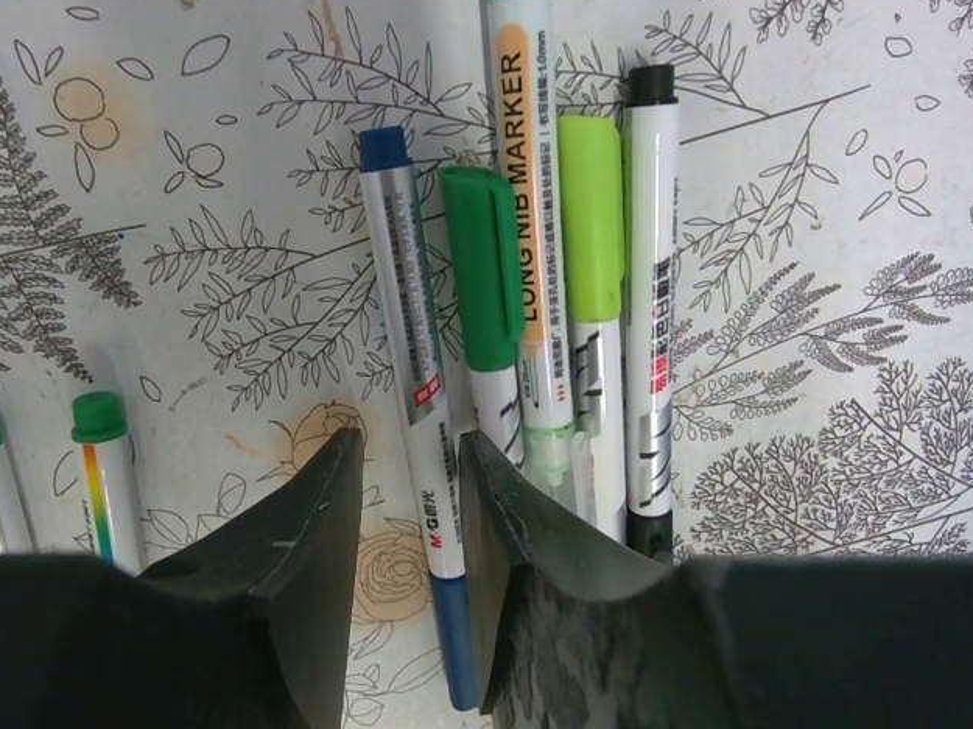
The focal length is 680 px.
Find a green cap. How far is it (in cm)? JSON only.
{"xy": [478, 192], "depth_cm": 13.0}
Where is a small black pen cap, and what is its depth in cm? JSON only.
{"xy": [648, 78], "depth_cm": 13.1}
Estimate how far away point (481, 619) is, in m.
0.103
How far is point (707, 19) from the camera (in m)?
0.137
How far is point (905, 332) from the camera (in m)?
0.168
